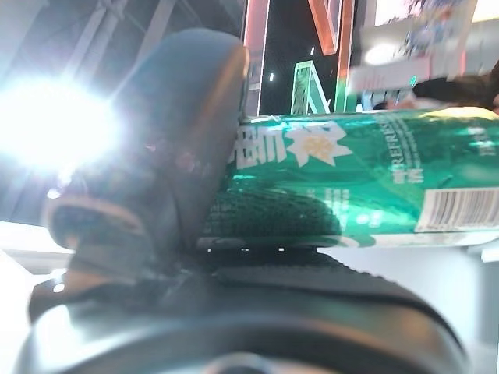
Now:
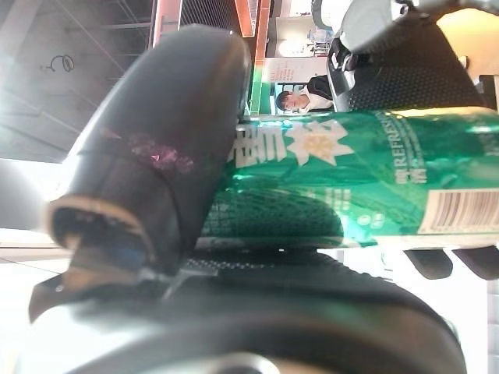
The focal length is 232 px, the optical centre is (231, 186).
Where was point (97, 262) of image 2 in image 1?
moved
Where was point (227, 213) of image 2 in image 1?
moved
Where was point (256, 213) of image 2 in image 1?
moved
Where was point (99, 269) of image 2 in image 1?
moved
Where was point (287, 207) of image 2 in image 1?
moved
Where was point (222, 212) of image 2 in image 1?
moved
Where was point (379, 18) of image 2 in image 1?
out of view
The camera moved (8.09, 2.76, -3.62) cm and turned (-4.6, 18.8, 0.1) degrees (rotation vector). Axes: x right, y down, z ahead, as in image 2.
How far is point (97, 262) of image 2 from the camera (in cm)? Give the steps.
In image 1: it moved, so can't triangulate
Depth by eye ≈ 5.2 cm
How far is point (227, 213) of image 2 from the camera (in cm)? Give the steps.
In image 1: it moved, so can't triangulate
Depth by eye ≈ 7.3 cm
